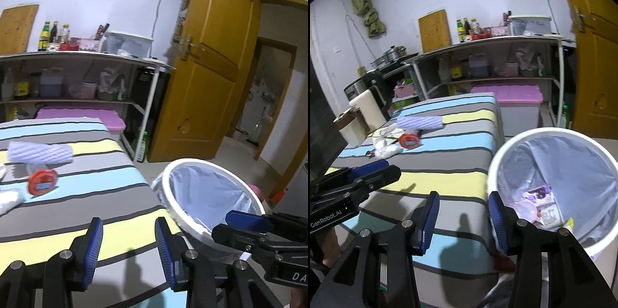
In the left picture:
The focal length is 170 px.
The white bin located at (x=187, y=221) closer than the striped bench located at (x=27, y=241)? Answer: No
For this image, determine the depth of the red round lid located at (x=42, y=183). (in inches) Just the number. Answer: 7.3
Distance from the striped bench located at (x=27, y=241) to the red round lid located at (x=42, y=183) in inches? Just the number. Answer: 3.1
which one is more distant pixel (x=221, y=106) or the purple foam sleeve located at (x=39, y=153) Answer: pixel (x=221, y=106)
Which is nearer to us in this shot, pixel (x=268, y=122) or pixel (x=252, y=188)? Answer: pixel (x=252, y=188)
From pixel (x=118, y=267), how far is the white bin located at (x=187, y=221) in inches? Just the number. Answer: 4.7
